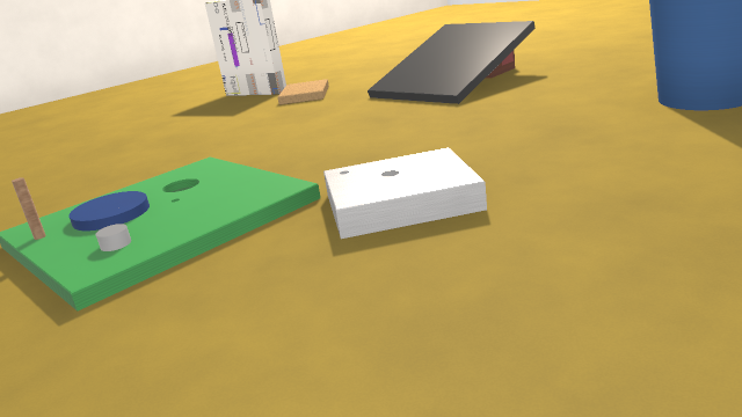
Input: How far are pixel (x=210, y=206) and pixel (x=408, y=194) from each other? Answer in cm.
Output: 12.0 cm.
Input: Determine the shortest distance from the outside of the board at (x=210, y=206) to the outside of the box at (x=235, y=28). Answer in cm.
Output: 25.1 cm.
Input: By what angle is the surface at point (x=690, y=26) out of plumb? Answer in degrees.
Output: 7 degrees.
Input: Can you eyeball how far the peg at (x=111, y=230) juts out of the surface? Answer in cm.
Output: 0.8 cm.
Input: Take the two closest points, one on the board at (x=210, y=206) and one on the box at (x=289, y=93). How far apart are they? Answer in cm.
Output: 19.5 cm.
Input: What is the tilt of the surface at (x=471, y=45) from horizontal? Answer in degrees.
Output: 17 degrees.
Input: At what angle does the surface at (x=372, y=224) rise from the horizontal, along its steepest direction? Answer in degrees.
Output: 90 degrees.
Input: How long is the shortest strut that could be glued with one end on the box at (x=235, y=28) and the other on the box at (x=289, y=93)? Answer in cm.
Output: 0.6 cm.
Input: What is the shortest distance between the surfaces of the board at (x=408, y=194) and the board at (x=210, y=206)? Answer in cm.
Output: 0.4 cm.
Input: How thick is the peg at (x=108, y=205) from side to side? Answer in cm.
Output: 4.4 cm.
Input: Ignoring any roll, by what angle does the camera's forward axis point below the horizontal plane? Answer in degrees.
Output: 22 degrees.
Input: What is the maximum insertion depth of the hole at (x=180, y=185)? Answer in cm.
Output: 0.6 cm.
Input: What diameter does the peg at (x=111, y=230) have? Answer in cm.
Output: 1.5 cm.
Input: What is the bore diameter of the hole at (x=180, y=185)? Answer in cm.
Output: 2.4 cm.
